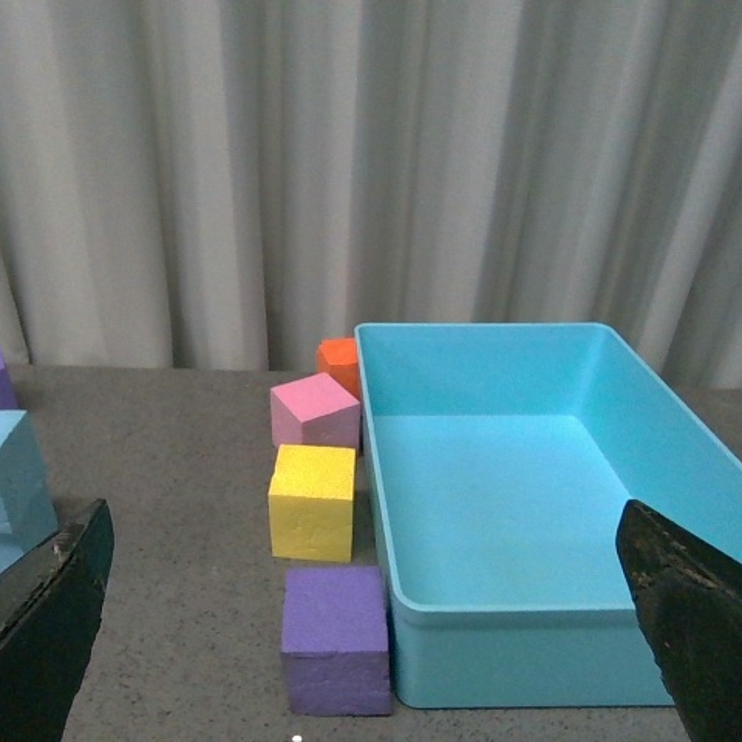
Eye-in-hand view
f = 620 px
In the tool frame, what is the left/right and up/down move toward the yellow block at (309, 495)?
0.4 cm to the left, then 21.6 cm down
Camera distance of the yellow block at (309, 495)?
42.9 cm
